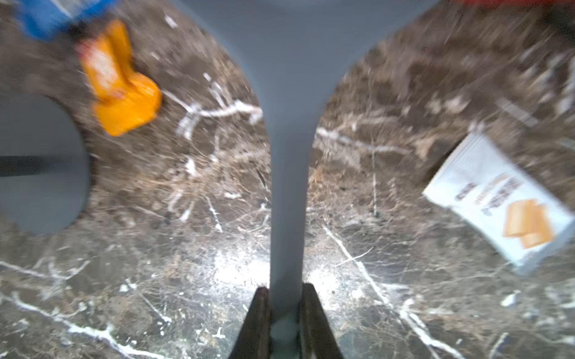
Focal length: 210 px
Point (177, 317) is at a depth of 21.1 cm.
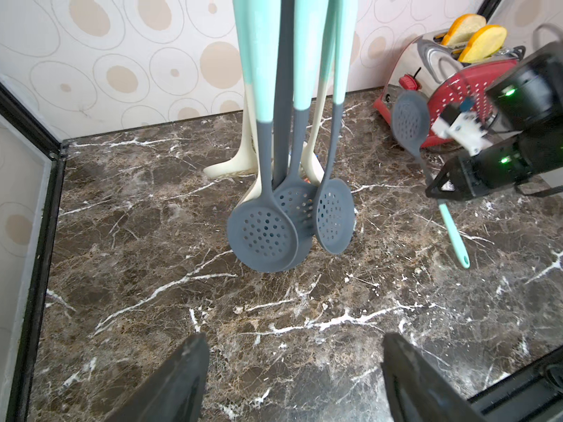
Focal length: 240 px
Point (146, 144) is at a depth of 58.7 cm.
